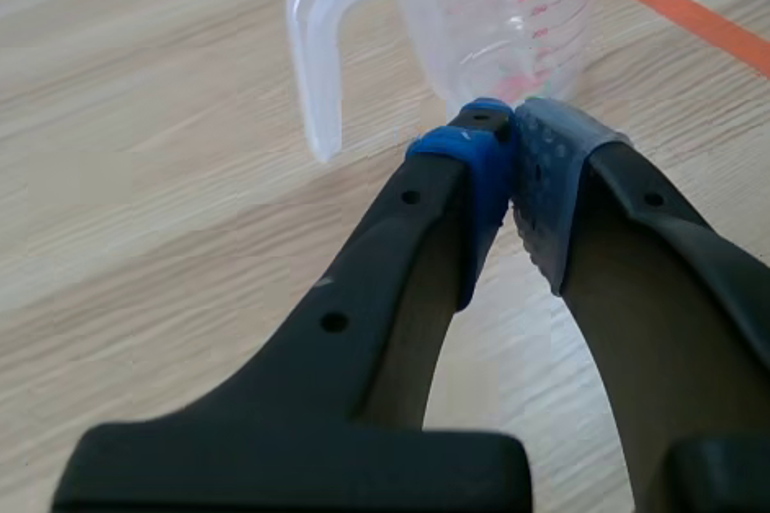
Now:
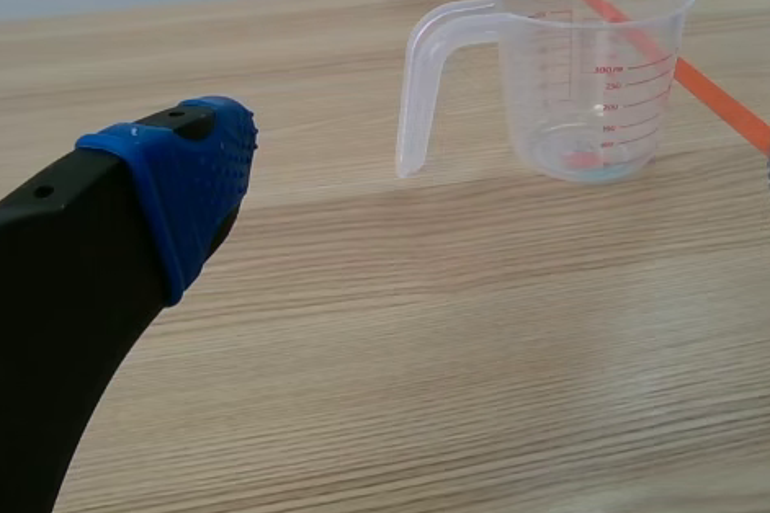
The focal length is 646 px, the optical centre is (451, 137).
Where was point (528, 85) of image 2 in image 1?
[441, 27]
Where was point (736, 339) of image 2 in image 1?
hidden
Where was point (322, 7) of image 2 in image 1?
out of view
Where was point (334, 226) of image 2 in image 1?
[263, 242]
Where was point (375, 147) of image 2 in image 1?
[278, 128]
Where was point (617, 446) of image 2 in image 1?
hidden
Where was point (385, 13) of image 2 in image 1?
out of view
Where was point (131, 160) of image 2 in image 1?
on the gripper
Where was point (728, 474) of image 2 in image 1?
out of view
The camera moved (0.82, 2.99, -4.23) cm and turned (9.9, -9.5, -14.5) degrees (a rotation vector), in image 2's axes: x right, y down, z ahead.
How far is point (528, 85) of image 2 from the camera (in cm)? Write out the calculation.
Same point in image 1: (441, 27)
Lens distortion: small
Corrected for the turn = (441, 27) rotated by (-9.9, 9.5, 14.5) degrees = (561, 153)
Shift in y = 153 − 85 = 68 px
Pixels from centre = 153 − 137 = 16 px
Depth = (focal length × move down − pixels from centre × move ahead) ÷ shift = (646 × 2.99 − 16 × (-4.23)) ÷ 68 = (1931.54 − (-67.68)) ÷ 68 = 1999.22 ÷ 68 = 29.4 cm
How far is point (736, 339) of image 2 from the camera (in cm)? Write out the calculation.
Same point in image 1: hidden, so can't triangulate
Depth by eye ≈ 22.7 cm
